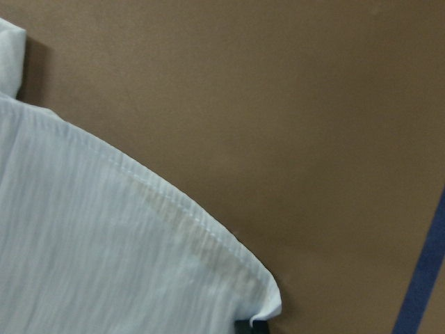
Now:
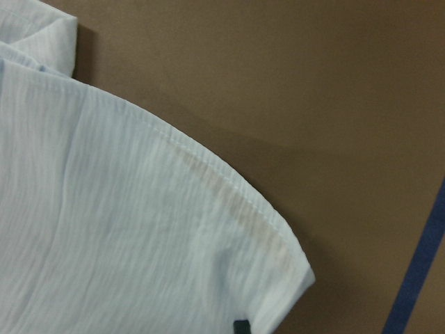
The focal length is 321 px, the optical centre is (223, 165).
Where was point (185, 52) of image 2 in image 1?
[146, 70]
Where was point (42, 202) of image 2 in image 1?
out of view
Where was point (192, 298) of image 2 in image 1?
out of view
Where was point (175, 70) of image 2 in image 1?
[134, 90]
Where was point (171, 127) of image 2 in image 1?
[121, 154]
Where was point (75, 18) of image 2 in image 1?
[23, 30]
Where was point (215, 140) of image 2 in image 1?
[174, 170]
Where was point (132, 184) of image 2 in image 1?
[75, 218]
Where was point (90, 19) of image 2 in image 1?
[44, 31]
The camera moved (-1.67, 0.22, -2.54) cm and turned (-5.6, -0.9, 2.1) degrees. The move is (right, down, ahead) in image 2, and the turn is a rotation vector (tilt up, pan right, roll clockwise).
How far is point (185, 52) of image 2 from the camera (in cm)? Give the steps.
In image 1: (146, 70)
Lens distortion: small
Without the rotation = (146, 70) rotated by (5.6, 0.9, -2.1) degrees = (145, 38)
Shift in x = 145 - 185 = -40 px
Pixels from centre = 145 - 223 = -78 px
Depth = (focal length * move right - pixels from centre * move ahead) / shift = (321 * (-1.67) - (-78) * (-2.54)) / (-40) = (-536.07 - 198.12) / (-40) = -734.19 / (-40) = 18.4 cm
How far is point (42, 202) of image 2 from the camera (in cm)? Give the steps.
In image 1: out of view, so can't triangulate
Depth ~ 19.6 cm
